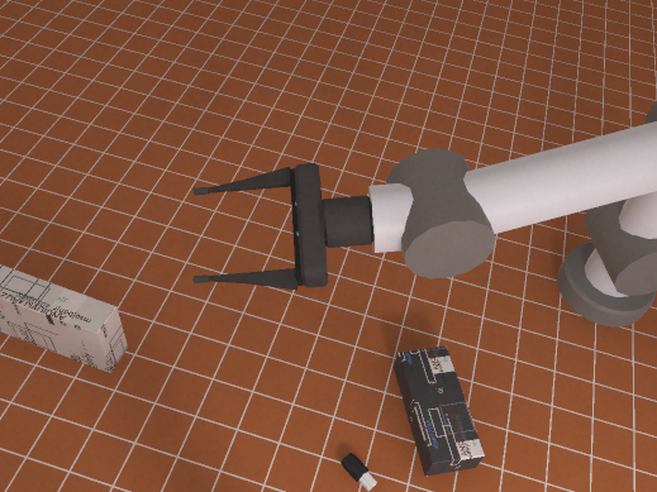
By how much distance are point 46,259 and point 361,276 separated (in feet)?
1.32

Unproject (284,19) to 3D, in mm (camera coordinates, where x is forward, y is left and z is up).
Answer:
(1234, 83, 423)

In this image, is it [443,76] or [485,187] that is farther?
[443,76]

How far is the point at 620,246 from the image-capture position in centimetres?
77.2

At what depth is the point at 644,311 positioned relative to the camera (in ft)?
2.76

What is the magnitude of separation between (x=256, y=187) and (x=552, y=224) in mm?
481

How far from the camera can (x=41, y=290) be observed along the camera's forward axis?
2.317ft

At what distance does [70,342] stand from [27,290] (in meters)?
0.07

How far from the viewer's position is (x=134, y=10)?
1205 mm

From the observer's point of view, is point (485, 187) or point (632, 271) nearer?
point (485, 187)

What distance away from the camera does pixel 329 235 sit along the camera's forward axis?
0.67m

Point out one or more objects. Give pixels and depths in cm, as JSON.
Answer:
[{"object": "box", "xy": [437, 411], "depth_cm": 71.3}, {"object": "plug", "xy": [358, 471], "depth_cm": 68.7}]

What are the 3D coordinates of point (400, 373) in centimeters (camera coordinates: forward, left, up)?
(75.6, -8.3, -14.8)

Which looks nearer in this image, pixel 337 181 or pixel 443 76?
pixel 337 181

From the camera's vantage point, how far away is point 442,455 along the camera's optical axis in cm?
68.1

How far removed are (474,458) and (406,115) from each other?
596 millimetres

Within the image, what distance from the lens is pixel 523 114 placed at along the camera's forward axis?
1121mm

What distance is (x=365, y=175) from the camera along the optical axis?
99.0 centimetres
